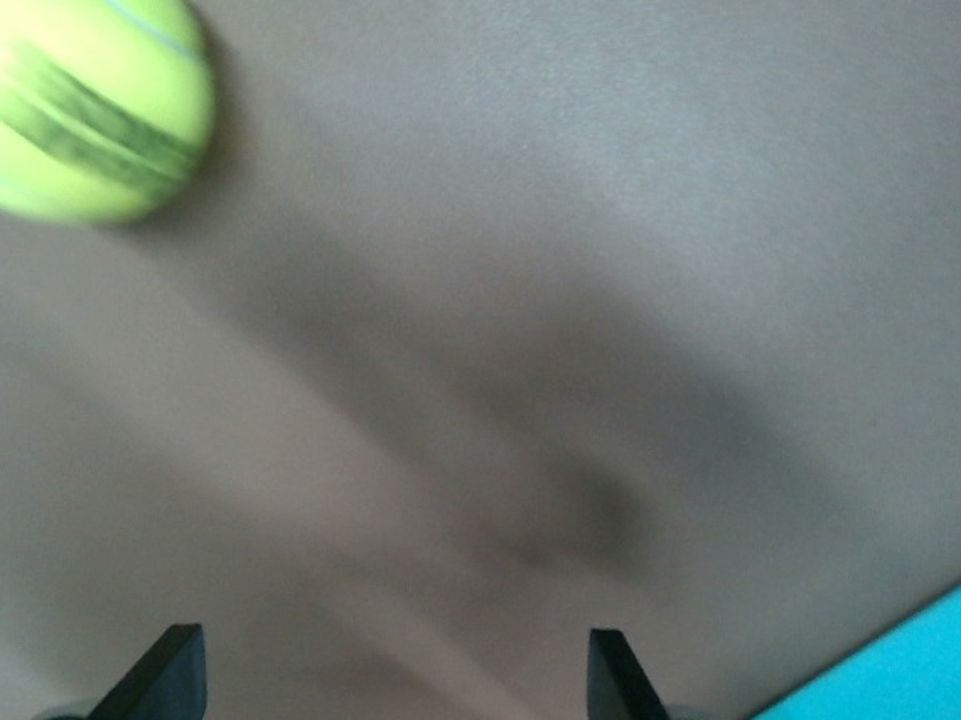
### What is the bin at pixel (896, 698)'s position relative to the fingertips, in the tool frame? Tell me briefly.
Should be 147 mm to the right, 32 mm down and 27 mm forward.

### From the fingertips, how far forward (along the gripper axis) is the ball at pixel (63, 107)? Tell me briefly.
I'd say 5 mm.

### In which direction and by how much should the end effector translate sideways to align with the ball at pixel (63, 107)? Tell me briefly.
Just about 80 mm to the left.

